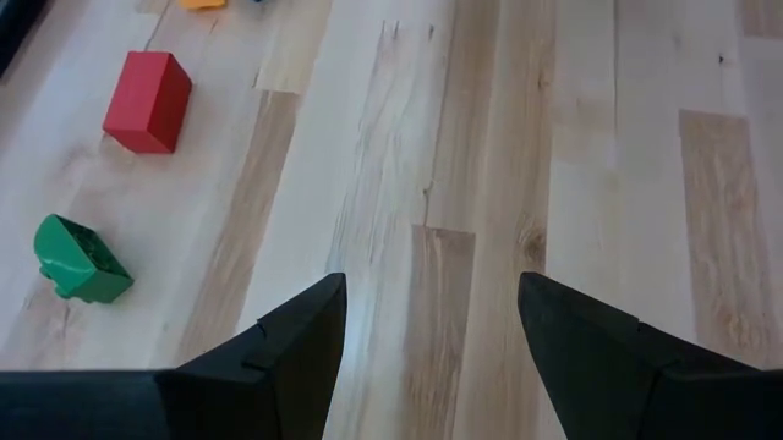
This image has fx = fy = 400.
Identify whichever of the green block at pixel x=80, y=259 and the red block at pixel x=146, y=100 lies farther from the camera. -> The red block
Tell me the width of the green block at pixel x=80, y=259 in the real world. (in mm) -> 36 millimetres
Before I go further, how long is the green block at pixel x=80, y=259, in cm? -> 5.6 centimetres
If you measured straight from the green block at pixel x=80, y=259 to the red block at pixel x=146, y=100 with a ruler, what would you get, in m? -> 0.104 metres
